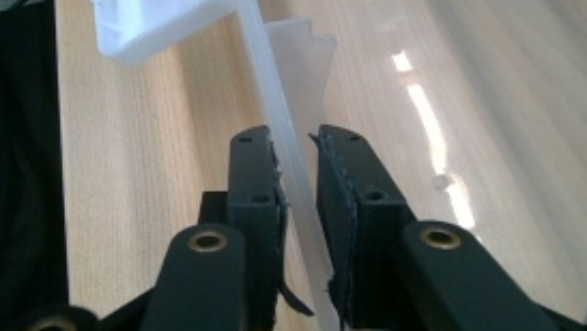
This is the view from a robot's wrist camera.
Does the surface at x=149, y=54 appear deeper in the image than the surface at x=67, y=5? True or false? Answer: false
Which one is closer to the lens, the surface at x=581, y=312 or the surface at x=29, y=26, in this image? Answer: the surface at x=581, y=312
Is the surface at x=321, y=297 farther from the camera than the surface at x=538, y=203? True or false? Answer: false
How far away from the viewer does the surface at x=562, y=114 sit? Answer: 219 mm
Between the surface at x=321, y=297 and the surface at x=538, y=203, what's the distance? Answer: 152 mm
